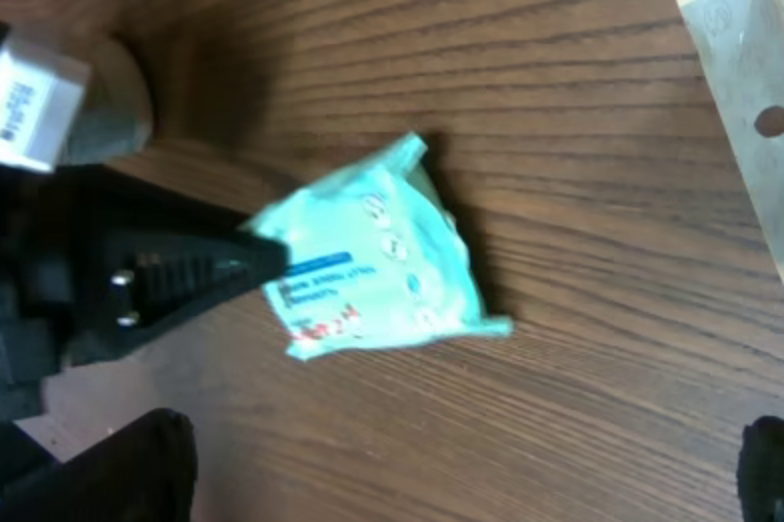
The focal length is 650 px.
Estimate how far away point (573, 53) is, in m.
0.198
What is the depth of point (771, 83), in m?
0.147
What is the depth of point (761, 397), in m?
0.199
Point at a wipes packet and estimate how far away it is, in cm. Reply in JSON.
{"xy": [377, 291], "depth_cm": 25.4}
